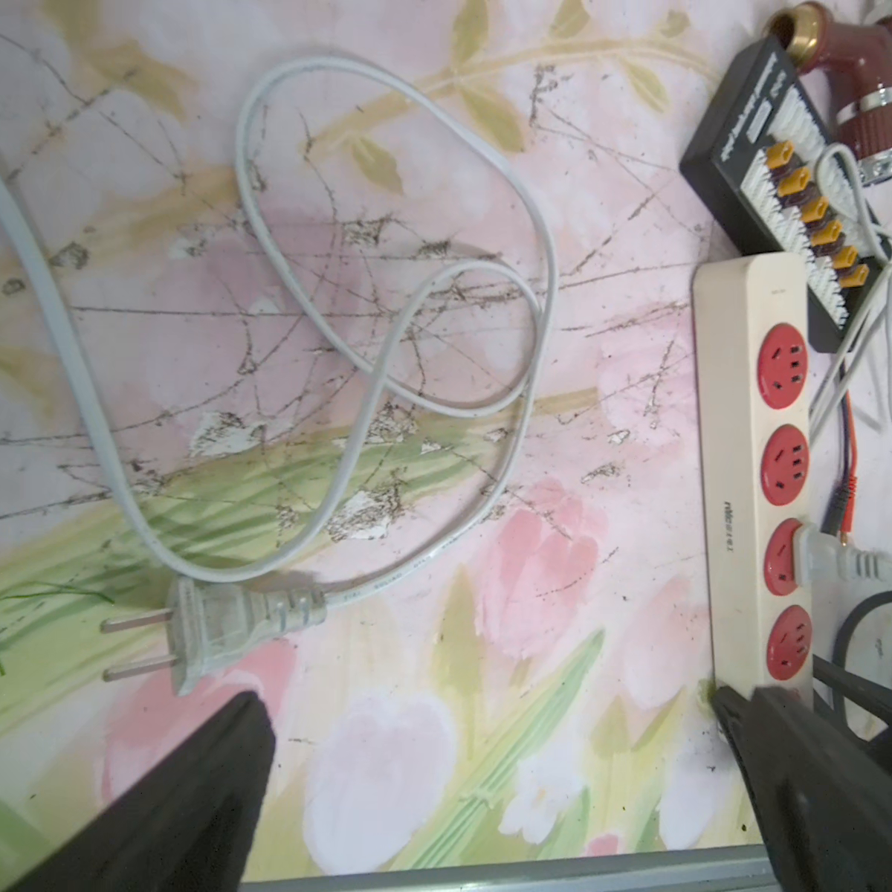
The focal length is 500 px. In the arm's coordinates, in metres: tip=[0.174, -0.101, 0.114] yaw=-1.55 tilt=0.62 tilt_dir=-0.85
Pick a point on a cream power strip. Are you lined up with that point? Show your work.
Cream power strip: pixel (750, 292)
Spot straight below the gripper: (378, 559)
Error right in the image ≈ 0.160 m
Error up in the image ≈ 0.097 m
Image right, in the arm's axes = (cos(yaw), sin(yaw)) = (cos(-1.55), sin(-1.55)) = (0.021, -1.000)
Image up, in the arm's axes = (-sin(yaw), cos(yaw)) = (1.000, 0.021)
Move = error right × image right + error up × image up = 0.160 × (0.021, -1.000) + 0.097 × (1.000, 0.021) = (0.100, -0.158) m
Target = tip + move = (0.174, -0.101) + (0.100, -0.158) = (0.274, -0.259) m
Length of the move = √(0.100² + (-0.158)²) = 0.187 m
Lined up (within 0.02 m)? 0.187 ≥ 0.02, so no
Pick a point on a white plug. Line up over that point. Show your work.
White plug: pixel (224, 618)
Spot straight below the gripper: (378, 559)
Error right in the image ≈ -0.048 m
Error up in the image ≈ -0.003 m
Image right, in the arm's axes = (cos(yaw), sin(yaw)) = (cos(-1.55), sin(-1.55)) = (0.021, -1.000)
Image up, in the arm's axes = (-sin(yaw), cos(yaw)) = (1.000, 0.021)
Move = error right × image right + error up × image up = -0.048 × (0.021, -1.000) + (-0.003) × (1.000, 0.021) = (-0.004, 0.048) m
Target = tip + move = (0.174, -0.101) + (-0.004, 0.048) = (0.170, -0.053) m
Length of the move = √((-0.004)² + 0.048²) = 0.048 m
Lined up already (within 0.02 m)? 0.048 ≥ 0.02, so no
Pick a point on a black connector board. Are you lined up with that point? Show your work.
Black connector board: pixel (760, 140)
Spot straight below the gripper: (378, 559)
Error right in the image ≈ 0.172 m
Error up in the image ≈ 0.162 m
Image right, in the arm's axes = (cos(yaw), sin(yaw)) = (cos(-1.55), sin(-1.55)) = (0.021, -1.000)
Image up, in the arm's axes = (-sin(yaw), cos(yaw)) = (1.000, 0.021)
Move = error right × image right + error up × image up = 0.172 × (0.021, -1.000) + 0.162 × (1.000, 0.021) = (0.166, -0.169) m
Target = tip + move = (0.174, -0.101) + (0.166, -0.169) = (0.340, -0.270) m
Length of the move = √(0.166² + (-0.169)²) = 0.237 m
Lined up (within 0.02 m)? 0.237 ≥ 0.02, so no
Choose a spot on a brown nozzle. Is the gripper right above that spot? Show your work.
Brown nozzle: pixel (858, 53)
Spot straight below the gripper: (378, 559)
Error right in the image ≈ 0.245 m
Error up in the image ≈ 0.216 m
Image right, in the arm's axes = (cos(yaw), sin(yaw)) = (cos(-1.55), sin(-1.55)) = (0.021, -1.000)
Image up, in the arm's axes = (-sin(yaw), cos(yaw)) = (1.000, 0.021)
Move = error right × image right + error up × image up = 0.245 × (0.021, -1.000) + 0.216 × (1.000, 0.021) = (0.221, -0.240) m
Target = tip + move = (0.174, -0.101) + (0.221, -0.240) = (0.395, -0.341) m
Length of the move = √(0.221² + (-0.240)²) = 0.326 m
Lined up (within 0.02 m)? 0.326 ≥ 0.02, so no
